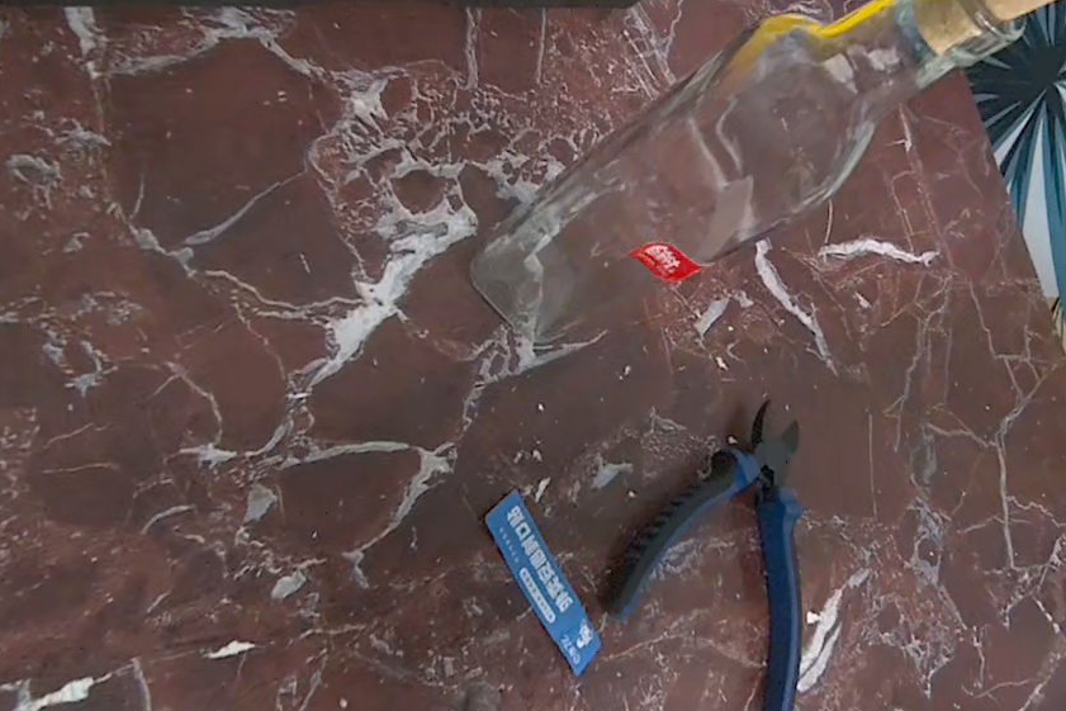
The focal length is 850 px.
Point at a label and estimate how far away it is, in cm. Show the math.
Position in the image: (544, 586)
Opposite edges: (499, 504), (589, 665)
Size in the image = sqrt((589 - 499)^2 + (665 - 504)^2) = 184 px
Physical size ≈ 8.0 cm
Distance = focal length * physical size / size in the image = 850 * 8.0 / 184 = 37.0 cm
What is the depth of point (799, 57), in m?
0.264
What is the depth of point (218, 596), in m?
0.318
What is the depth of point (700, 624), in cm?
43.0
